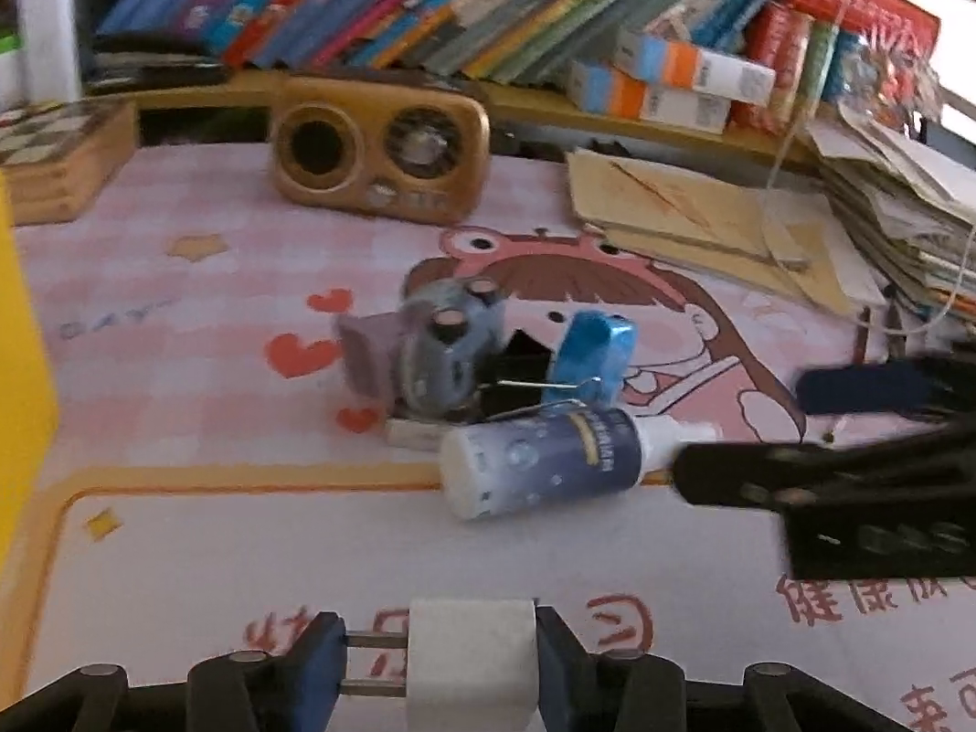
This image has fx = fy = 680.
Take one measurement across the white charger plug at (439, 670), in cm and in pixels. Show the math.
Physical size ≈ 2.8 cm
Edges: (439, 731), (440, 599)
Size in the image = √((440 − 439)² + (731 − 599)²) = 132 px
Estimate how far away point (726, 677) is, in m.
0.21
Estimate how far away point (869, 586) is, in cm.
25.0
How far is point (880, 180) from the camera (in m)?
0.44
